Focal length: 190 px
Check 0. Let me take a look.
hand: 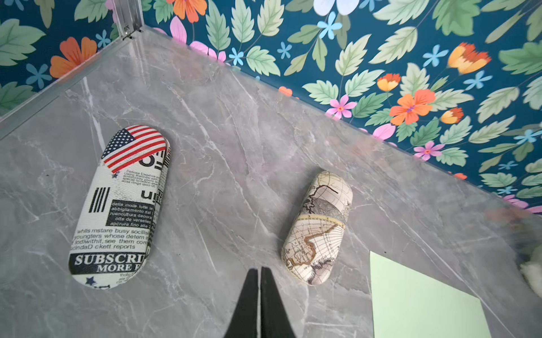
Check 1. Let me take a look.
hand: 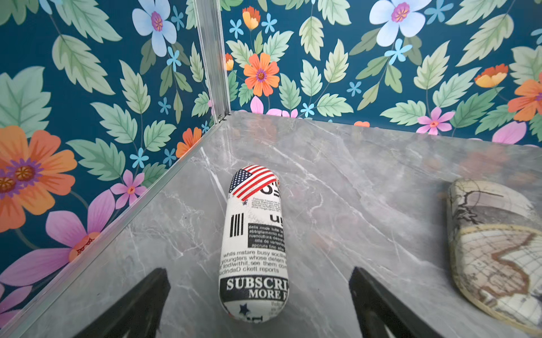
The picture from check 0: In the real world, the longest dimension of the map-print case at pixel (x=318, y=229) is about 15.3 cm.
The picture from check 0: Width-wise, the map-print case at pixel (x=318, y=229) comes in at 6.4 cm.
